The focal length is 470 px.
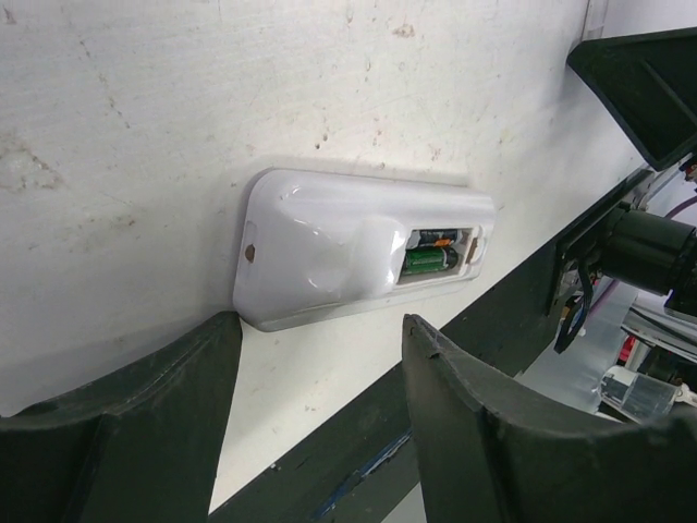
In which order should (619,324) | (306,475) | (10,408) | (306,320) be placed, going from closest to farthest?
(10,408), (306,320), (306,475), (619,324)

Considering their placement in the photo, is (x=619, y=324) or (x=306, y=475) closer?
(x=306, y=475)

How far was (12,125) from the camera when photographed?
0.090m

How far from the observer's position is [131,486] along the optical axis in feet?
0.234

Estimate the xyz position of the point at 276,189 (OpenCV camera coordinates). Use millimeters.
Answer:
(-21, -20, 133)

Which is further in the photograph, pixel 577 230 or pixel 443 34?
pixel 577 230

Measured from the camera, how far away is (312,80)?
0.456 ft

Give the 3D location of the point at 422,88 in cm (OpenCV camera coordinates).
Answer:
(2.7, -6.4, 17.7)

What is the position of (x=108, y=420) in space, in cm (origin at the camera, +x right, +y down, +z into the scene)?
(-3.4, 2.2, 6.5)

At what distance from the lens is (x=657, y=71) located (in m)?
0.225

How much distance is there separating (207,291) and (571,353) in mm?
500

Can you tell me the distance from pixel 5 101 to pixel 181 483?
8.3 centimetres

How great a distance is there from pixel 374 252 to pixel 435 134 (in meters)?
0.067

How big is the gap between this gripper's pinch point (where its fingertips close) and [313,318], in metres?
0.018

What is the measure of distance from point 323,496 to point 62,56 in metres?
0.223

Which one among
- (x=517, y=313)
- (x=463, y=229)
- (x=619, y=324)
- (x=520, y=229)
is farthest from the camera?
(x=619, y=324)

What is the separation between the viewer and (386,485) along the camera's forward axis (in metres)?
0.287

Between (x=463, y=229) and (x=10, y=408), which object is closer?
(x=10, y=408)

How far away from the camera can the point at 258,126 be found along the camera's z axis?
132 mm

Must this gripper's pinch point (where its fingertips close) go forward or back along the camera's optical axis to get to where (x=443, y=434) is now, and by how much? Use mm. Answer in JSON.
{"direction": "back", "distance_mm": 59}

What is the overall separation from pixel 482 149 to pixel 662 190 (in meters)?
0.432

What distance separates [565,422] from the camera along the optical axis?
2.61 inches

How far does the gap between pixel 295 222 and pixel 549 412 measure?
3.28 inches

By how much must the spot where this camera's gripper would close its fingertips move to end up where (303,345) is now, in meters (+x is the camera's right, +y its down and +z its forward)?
(-0.008, 0.014, 0.033)

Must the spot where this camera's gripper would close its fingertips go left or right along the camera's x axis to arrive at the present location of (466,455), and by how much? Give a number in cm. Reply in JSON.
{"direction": "right", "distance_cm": 2.8}

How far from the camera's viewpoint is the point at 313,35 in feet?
0.438

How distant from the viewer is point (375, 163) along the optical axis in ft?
0.569
